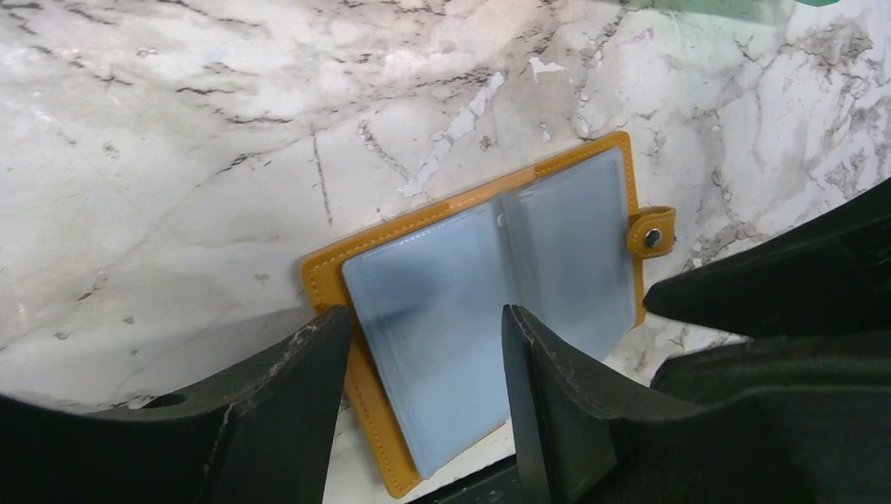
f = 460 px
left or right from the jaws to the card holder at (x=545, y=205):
Right.
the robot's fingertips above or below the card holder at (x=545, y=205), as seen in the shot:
Below.
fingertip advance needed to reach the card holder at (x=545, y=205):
5.7 centimetres.
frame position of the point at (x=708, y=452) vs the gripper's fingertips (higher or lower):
Lower.
